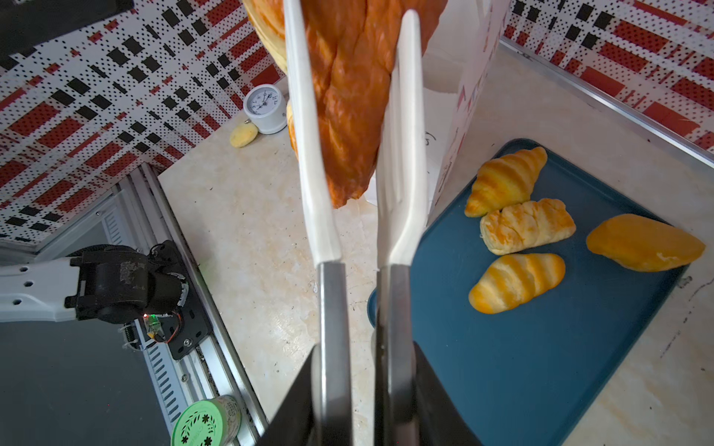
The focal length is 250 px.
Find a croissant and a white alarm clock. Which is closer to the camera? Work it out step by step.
Croissant: at (507, 175), depth ≈ 36.0 cm
White alarm clock: at (266, 106), depth ≈ 50.9 cm
Comparison: 36.0 < 50.9
Closer to the camera: croissant
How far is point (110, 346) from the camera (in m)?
0.44
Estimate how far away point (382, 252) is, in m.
0.08
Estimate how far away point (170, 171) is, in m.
0.55
